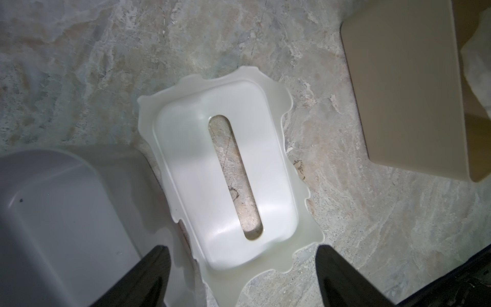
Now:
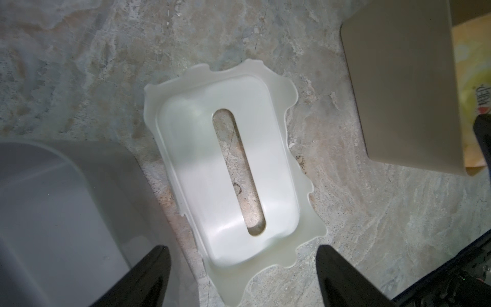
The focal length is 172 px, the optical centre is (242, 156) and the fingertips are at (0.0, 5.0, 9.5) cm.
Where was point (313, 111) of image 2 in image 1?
[312, 115]
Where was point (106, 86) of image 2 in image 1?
[105, 95]
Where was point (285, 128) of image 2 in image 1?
[282, 133]
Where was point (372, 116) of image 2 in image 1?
[373, 119]
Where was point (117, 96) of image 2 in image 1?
[116, 105]
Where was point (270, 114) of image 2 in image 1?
[266, 119]
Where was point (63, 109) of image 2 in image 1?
[65, 119]
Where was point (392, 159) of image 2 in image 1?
[395, 163]
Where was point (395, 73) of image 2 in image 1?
[396, 75]
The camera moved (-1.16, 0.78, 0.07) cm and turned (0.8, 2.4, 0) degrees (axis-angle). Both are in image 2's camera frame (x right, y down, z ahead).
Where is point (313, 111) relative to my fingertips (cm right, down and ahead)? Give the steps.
Same point in image 1: (312, 115)
Lens distortion: small
Without the rotation = (312, 115) rotated by (-0.8, -2.4, 0) degrees = (304, 118)
Disparity in x = 304 − 313 = -9 px, too small to triangulate
Depth by eye ≈ 20.8 cm
Right of the camera ≈ 8.6 cm
Down from the camera ≈ -5.1 cm
Offset = (right, down, depth) − fingertips = (8.6, -5.1, 20.8) − (0.0, 5.0, 9.5) = (8.6, -10.1, 11.3) cm
Is that point where the fingertips would close? no
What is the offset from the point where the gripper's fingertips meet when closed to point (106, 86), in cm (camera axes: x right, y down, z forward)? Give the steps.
Same point in image 1: (105, 95)
Lens distortion: small, but non-square pixels can throw off triangulation
Depth by eye ≈ 14.6 cm
Right of the camera ≈ -11.5 cm
Down from the camera ≈ -5.6 cm
Offset = (right, down, depth) − fingertips = (-11.5, -5.6, 14.6) − (0.0, 5.0, 9.5) = (-11.5, -10.6, 5.1) cm
Is that point where the fingertips would close? no
